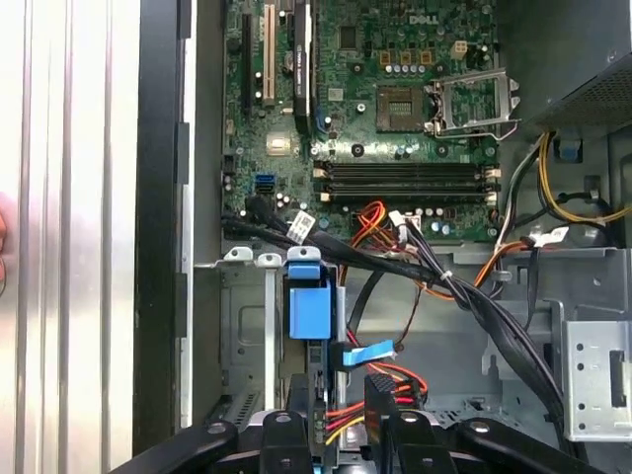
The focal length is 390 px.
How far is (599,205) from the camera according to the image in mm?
353

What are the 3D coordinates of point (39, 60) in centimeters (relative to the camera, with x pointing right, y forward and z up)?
(-26.2, 37.1, 17.3)

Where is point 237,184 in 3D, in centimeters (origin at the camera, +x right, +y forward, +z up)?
(-6.7, 34.7, 5.1)

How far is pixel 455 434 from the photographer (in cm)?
11.0

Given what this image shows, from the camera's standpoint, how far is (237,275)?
0.358m

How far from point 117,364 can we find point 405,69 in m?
0.377

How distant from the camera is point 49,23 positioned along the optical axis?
373mm

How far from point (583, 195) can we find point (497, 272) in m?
0.123

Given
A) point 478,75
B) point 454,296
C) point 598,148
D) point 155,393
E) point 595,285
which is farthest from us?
point 598,148

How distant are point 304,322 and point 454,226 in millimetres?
200

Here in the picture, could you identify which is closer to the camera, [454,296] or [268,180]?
[454,296]

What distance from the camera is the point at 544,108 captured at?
28.9cm

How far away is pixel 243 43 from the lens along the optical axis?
1.146ft

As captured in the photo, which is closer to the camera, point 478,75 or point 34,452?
point 478,75

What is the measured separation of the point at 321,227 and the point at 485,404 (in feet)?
0.707

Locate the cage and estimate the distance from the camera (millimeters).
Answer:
(246, 325), 357 millimeters

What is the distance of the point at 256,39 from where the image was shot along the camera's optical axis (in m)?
0.351

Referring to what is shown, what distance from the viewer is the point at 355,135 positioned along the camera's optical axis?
35.0cm

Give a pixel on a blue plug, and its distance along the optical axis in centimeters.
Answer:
(362, 354), 19.3 centimeters
